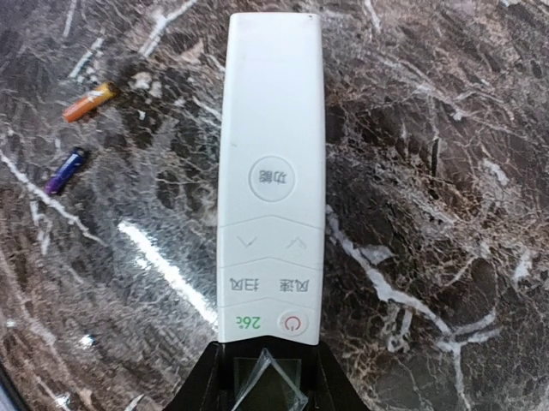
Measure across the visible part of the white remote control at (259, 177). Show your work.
Actual size ≈ 2.8 cm
Edge pixels: (219, 176), (324, 179)
Size in the image = sqrt((324 - 219)^2 + (179 - 176)^2) = 105 px
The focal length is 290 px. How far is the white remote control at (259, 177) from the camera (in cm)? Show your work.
Distance from the camera = focal length * actual size / size in the image = 290 * 2.8 / 105 = 7.7 cm
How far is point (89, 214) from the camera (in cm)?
15.8
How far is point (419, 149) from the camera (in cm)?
11.3
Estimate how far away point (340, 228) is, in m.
0.121
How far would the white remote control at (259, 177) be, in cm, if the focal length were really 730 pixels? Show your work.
Distance from the camera = focal length * actual size / size in the image = 730 * 2.8 / 105 = 19.5 cm
